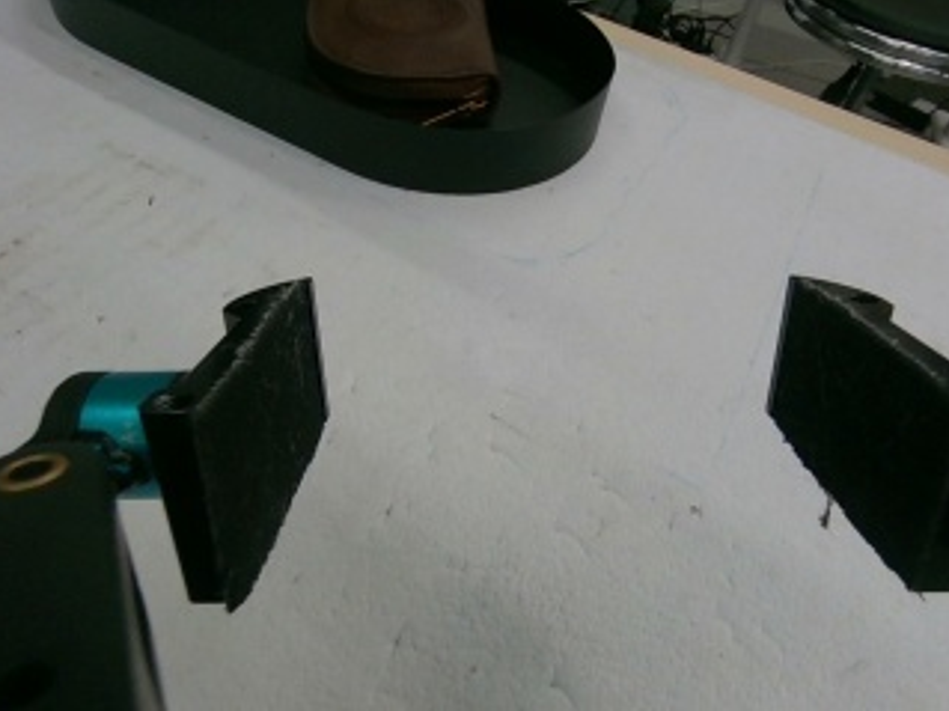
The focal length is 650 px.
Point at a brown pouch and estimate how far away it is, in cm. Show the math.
Position in the image: (403, 49)
Endpoints: (316, 60), (495, 60)
Apparent span = 495 − 316 = 179 px
True span ≈ 7.7 cm
Depth = focal length × true span ÷ apparent span = 650 × 7.7 ÷ 179 = 28.0 cm
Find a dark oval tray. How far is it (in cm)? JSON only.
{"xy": [397, 153], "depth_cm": 24.9}
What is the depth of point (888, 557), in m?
0.084
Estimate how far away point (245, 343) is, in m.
0.086
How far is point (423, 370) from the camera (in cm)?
20.2
